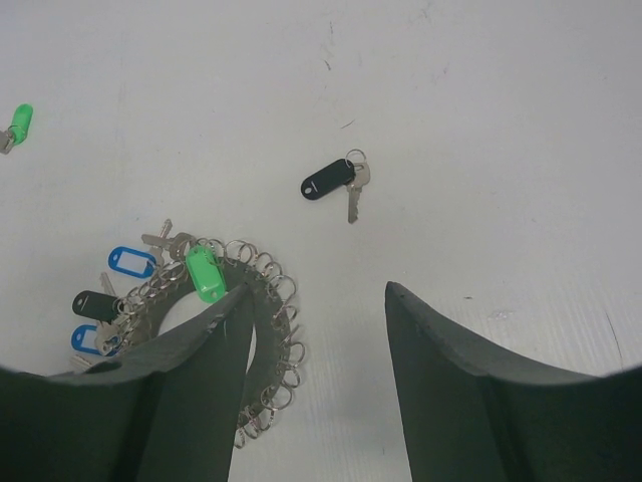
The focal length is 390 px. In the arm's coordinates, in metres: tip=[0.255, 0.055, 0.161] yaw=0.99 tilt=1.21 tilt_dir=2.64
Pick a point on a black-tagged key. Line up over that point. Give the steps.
Black-tagged key: pixel (337, 175)
Where the gripper would land: (362, 332)
Gap right in the picture ≈ -0.015 m
Gap up in the picture ≈ 0.125 m
Picture right, in the arm's axes = (cos(yaw), sin(yaw)) = (cos(0.99), sin(0.99)) = (0.549, 0.836)
Picture up, in the arm's axes = (-sin(yaw), cos(yaw)) = (-0.836, 0.549)
Move = gap right * picture right + gap up * picture up = -0.015 * (0.549, 0.836) + 0.125 * (-0.836, 0.549) = (-0.113, 0.056) m
Goal = tip + move = (0.255, 0.055) + (-0.113, 0.056) = (0.142, 0.111) m
Distance to move = sqrt((-0.113)^2 + 0.056^2) = 0.126 m
Already lined up (within 0.02 m)? 0.126 >= 0.02, so no
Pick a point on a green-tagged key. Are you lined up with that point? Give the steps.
Green-tagged key: pixel (206, 275)
Where the gripper would land: (362, 332)
Gap right in the picture ≈ -0.122 m
Gap up in the picture ≈ 0.046 m
Picture right, in the arm's axes = (cos(yaw), sin(yaw)) = (cos(0.99), sin(0.99)) = (0.549, 0.836)
Picture up, in the arm's axes = (-sin(yaw), cos(yaw)) = (-0.836, 0.549)
Move = gap right * picture right + gap up * picture up = -0.122 * (0.549, 0.836) + 0.046 * (-0.836, 0.549) = (-0.105, -0.077) m
Goal = tip + move = (0.255, 0.055) + (-0.105, -0.077) = (0.150, -0.022) m
Distance to move = sqrt((-0.105)^2 + (-0.077)^2) = 0.130 m
Lined up (within 0.02 m)? 0.130 >= 0.02, so no
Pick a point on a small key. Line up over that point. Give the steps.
Small key: pixel (362, 168)
Where the gripper would land: (362, 332)
Gap right in the picture ≈ 0.004 m
Gap up in the picture ≈ 0.132 m
Picture right, in the arm's axes = (cos(yaw), sin(yaw)) = (cos(0.99), sin(0.99)) = (0.549, 0.836)
Picture up, in the arm's axes = (-sin(yaw), cos(yaw)) = (-0.836, 0.549)
Move = gap right * picture right + gap up * picture up = 0.004 * (0.549, 0.836) + 0.132 * (-0.836, 0.549) = (-0.108, 0.076) m
Goal = tip + move = (0.255, 0.055) + (-0.108, 0.076) = (0.147, 0.131) m
Distance to move = sqrt((-0.108)^2 + 0.076^2) = 0.132 m
Already lined up (within 0.02 m)? 0.132 >= 0.02, so no
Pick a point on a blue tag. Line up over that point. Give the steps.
Blue tag: pixel (130, 261)
Where the gripper would land: (362, 332)
Gap right in the picture ≈ -0.201 m
Gap up in the picture ≈ 0.063 m
Picture right, in the arm's axes = (cos(yaw), sin(yaw)) = (cos(0.99), sin(0.99)) = (0.549, 0.836)
Picture up, in the arm's axes = (-sin(yaw), cos(yaw)) = (-0.836, 0.549)
Move = gap right * picture right + gap up * picture up = -0.201 * (0.549, 0.836) + 0.063 * (-0.836, 0.549) = (-0.163, -0.133) m
Goal = tip + move = (0.255, 0.055) + (-0.163, -0.133) = (0.092, -0.078) m
Distance to move = sqrt((-0.163)^2 + (-0.133)^2) = 0.210 m
Already lined up (within 0.02 m)? 0.210 >= 0.02, so no
